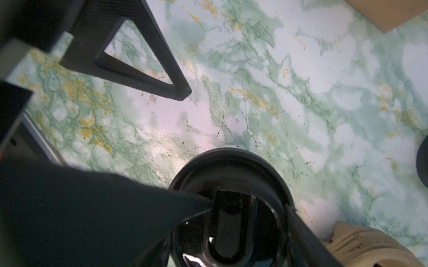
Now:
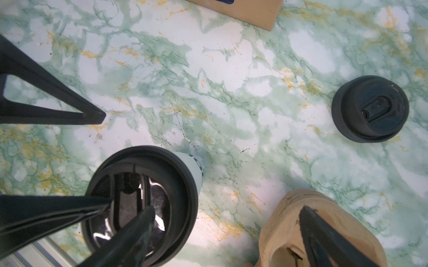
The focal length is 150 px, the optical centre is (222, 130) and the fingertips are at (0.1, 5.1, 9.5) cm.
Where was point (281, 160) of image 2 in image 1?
[344, 185]
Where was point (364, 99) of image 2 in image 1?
out of view
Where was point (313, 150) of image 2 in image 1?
[382, 186]
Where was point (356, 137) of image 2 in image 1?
out of view
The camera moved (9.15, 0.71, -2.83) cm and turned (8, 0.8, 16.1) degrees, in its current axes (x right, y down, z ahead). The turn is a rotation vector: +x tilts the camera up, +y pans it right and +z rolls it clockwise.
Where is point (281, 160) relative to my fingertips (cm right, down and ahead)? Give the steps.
Same point in image 1: (344, 185)
Lens distortion: small
Without the rotation = (344, 185) rotated by (-8, -0.8, -16.1) degrees = (360, 171)
Shift in x = 360 - 281 = 79 px
Pixels from centre = 360 - 222 = 138 px
Depth = (focal length * move right - pixels from centre * move ahead) / shift = (150 * 9.15 - 138 * (-2.83)) / 79 = (1372.5 - (-390.54)) / 79 = 1763.04 / 79 = 22.3 cm
Right of the camera ~ 8.8 cm
Down from the camera ~ 4.1 cm
Offset = (right, down, depth) - fingertips = (8.8, 4.1, 22.3) - (0.1, 5.1, 9.5) = (8.7, -1.0, 12.8) cm
Between the fingers? no
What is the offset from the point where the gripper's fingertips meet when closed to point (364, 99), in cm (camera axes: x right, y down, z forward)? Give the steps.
Same point in image 1: out of view, so can't triangulate
Depth by eye ~ 20.4 cm
Right of the camera ~ 19.4 cm
Down from the camera ~ -3.9 cm
Offset = (right, down, depth) - fingertips = (19.4, -3.9, 20.4) - (0.1, 5.1, 9.5) = (19.3, -9.0, 10.9) cm
Between the fingers? no
